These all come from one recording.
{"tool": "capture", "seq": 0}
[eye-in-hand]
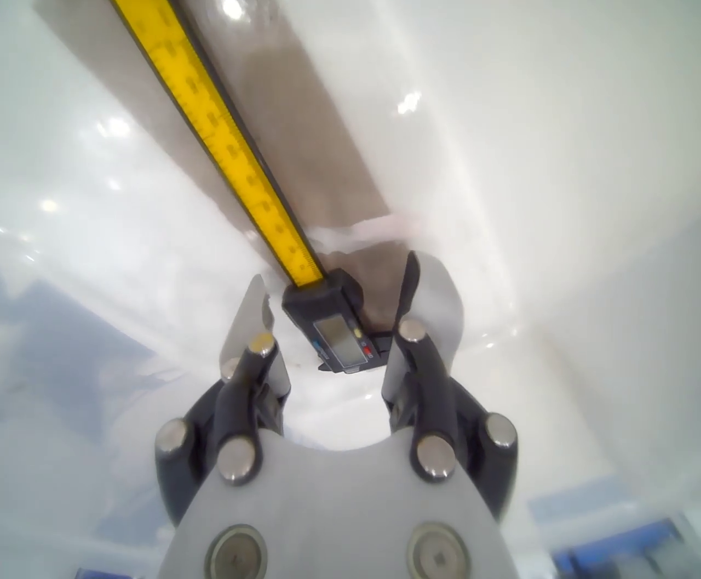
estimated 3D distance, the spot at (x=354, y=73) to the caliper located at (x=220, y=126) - 1.7 inches
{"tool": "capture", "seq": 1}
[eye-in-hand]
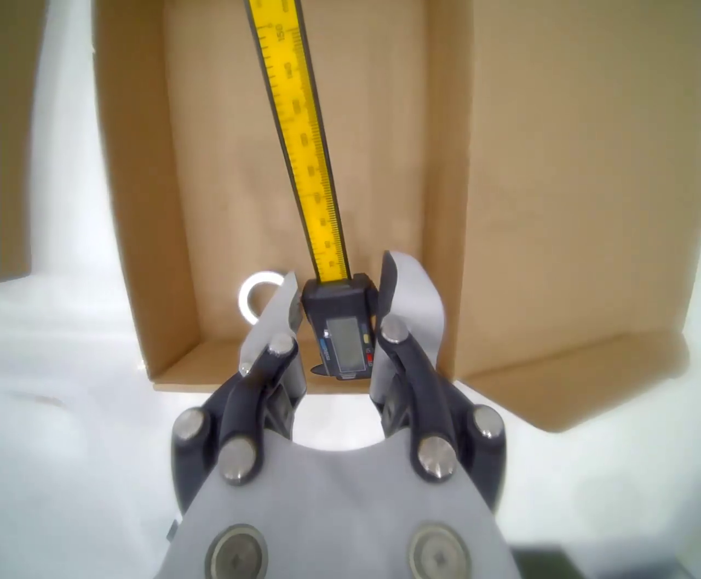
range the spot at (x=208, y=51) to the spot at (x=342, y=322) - 8.9 inches
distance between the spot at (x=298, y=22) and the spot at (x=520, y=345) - 8.2 inches
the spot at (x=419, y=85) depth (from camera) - 7.4 inches
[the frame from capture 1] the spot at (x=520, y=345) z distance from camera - 6.9 inches
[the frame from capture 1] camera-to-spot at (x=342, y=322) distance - 4.7 inches
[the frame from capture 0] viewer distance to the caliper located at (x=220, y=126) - 3.1 inches
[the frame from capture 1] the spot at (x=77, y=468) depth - 11.2 inches
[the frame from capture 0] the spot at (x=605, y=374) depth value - 8.0 inches
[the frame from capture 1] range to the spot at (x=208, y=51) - 7.3 inches
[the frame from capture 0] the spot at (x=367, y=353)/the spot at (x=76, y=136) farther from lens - the spot at (x=367, y=353)
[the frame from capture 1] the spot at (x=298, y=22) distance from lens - 3.0 inches
